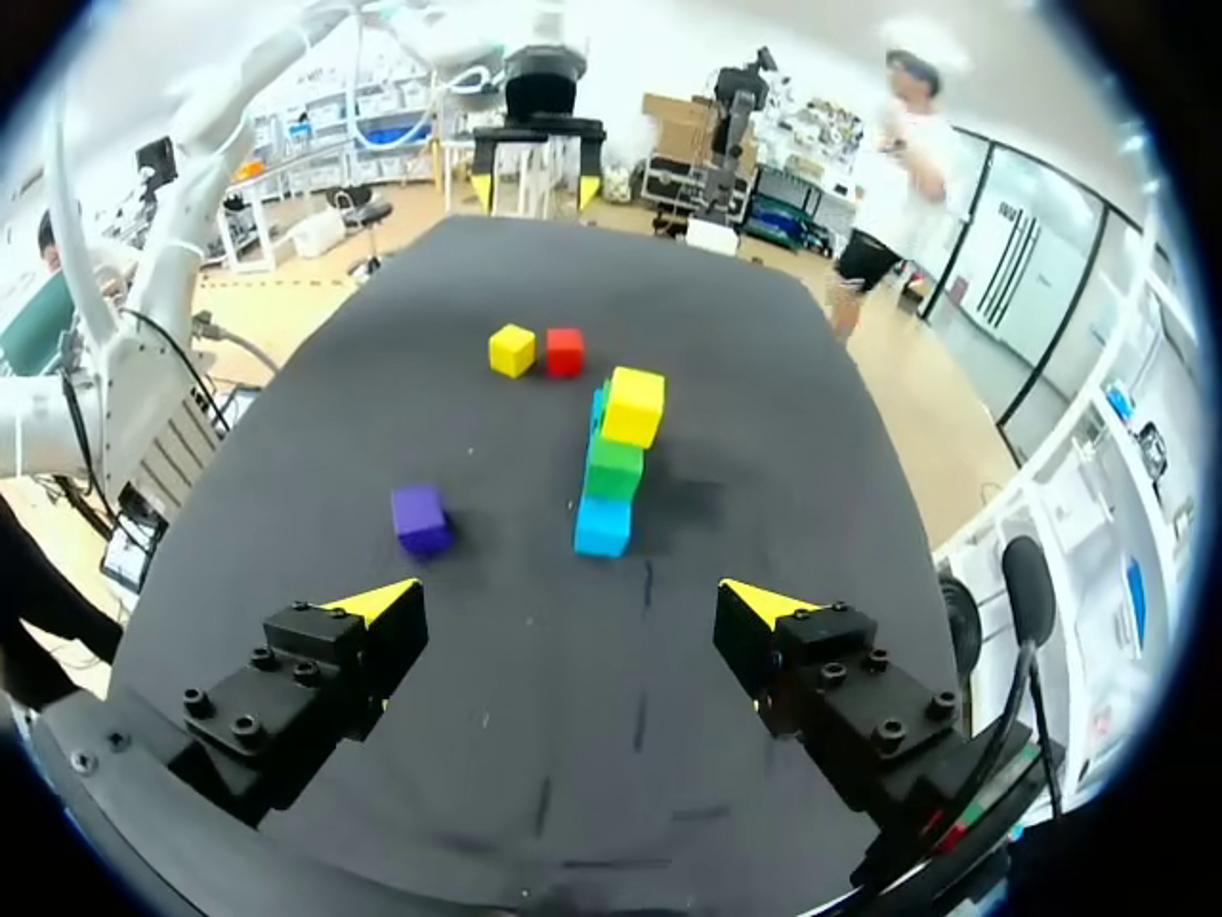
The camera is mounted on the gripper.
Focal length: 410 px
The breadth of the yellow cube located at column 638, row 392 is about 1.1 in.
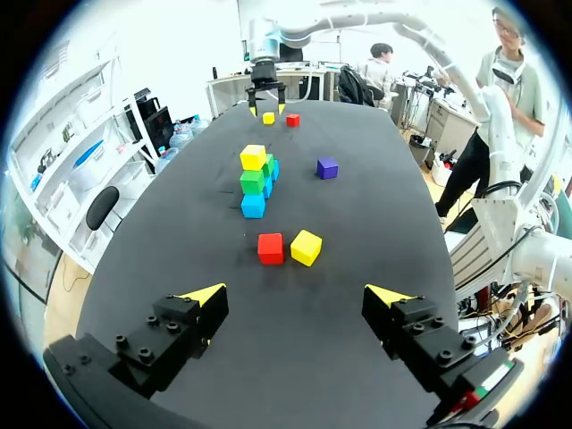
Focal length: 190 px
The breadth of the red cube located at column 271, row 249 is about 1.2 in.
